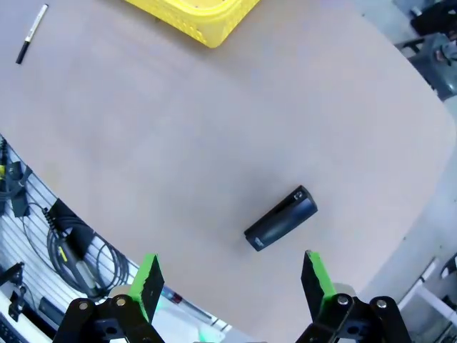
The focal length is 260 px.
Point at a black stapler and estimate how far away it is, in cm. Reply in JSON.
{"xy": [280, 218], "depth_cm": 35.6}
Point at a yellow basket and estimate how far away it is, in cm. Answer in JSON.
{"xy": [193, 14], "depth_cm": 18.5}
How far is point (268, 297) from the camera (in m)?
0.420
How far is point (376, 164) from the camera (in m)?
0.392
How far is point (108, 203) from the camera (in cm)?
40.1
